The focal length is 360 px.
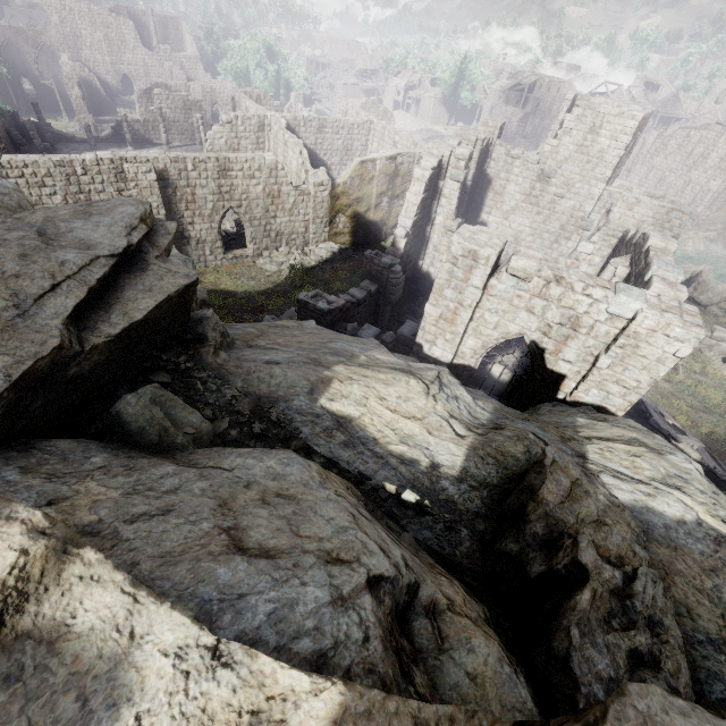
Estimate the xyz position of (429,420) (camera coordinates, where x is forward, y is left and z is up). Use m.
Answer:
(5.62, -1.03, -0.89)

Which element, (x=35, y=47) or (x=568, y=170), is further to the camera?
(x=35, y=47)

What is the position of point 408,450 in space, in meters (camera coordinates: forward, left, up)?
(5.12, -0.65, -1.24)

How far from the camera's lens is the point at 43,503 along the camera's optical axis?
2.79 meters

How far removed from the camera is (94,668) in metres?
1.58

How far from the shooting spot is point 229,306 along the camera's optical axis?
20500mm

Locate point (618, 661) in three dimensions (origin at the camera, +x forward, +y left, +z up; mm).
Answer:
(2934, -2067, -2416)

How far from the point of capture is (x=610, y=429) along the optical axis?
21.7 feet

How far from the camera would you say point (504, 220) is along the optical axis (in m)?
26.5

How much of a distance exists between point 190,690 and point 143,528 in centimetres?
147

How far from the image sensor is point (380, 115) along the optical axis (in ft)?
137

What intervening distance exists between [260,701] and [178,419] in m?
3.11

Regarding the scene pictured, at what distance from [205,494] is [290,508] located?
762 mm

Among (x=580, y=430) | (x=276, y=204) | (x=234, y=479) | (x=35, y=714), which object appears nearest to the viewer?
(x=35, y=714)

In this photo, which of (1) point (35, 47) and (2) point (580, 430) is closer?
(2) point (580, 430)

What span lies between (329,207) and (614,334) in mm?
20530

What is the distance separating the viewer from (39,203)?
17.7 m

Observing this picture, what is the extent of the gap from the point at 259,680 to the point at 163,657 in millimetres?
447

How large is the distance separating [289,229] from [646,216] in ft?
84.2

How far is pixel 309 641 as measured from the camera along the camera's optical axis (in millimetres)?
2184

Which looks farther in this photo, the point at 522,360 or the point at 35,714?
the point at 522,360

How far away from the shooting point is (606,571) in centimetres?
349

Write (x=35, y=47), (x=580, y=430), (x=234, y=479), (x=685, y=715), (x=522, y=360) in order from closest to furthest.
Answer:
(x=685, y=715), (x=234, y=479), (x=580, y=430), (x=522, y=360), (x=35, y=47)
